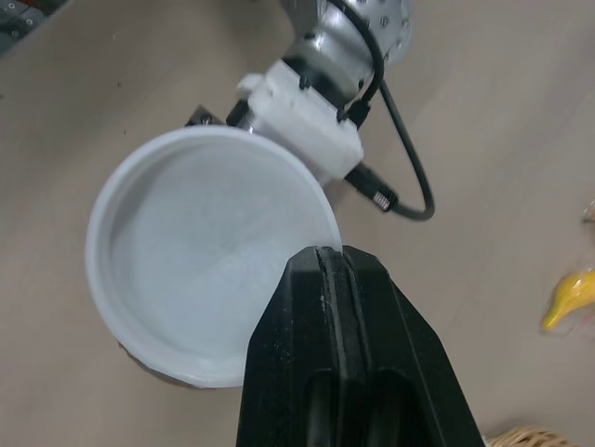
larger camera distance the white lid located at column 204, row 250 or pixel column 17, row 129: Pixel column 17, row 129
